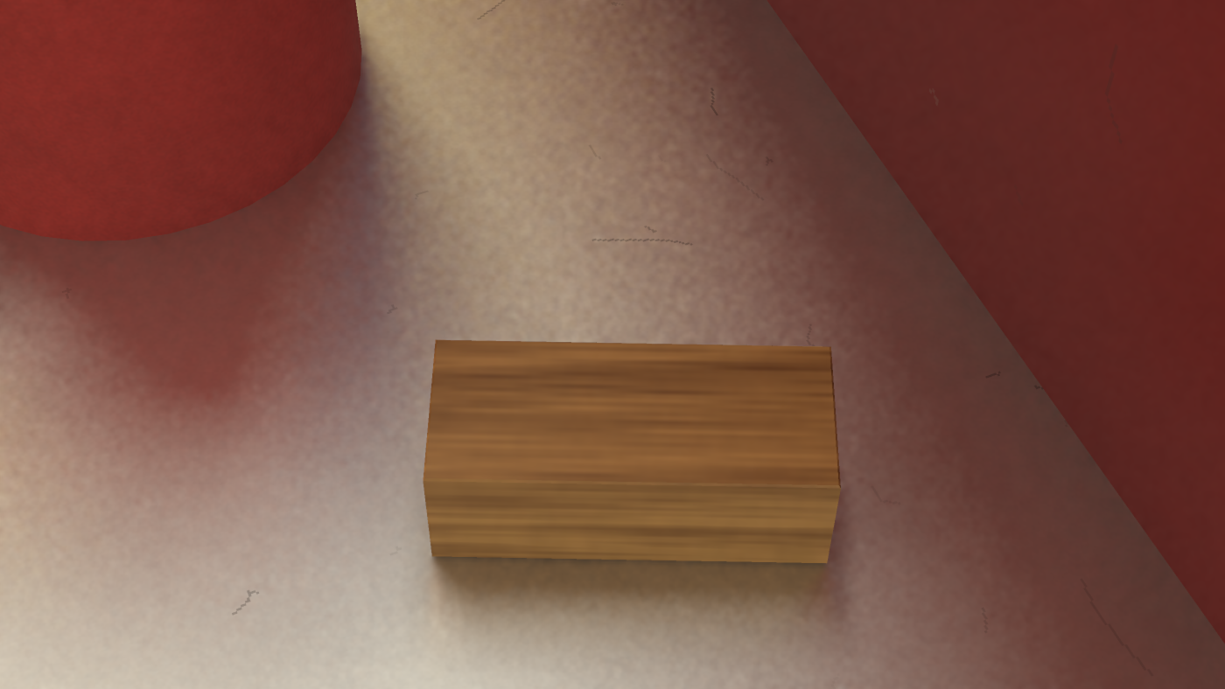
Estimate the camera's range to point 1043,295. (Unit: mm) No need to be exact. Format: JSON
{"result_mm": 312}
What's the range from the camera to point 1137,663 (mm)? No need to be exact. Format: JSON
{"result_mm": 291}
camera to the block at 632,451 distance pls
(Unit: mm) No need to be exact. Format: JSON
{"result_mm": 287}
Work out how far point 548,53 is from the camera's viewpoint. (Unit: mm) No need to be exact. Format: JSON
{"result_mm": 369}
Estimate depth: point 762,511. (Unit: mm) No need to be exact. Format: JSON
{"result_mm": 289}
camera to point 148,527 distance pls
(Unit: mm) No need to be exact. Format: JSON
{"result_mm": 304}
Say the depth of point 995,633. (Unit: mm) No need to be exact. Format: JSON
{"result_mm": 294}
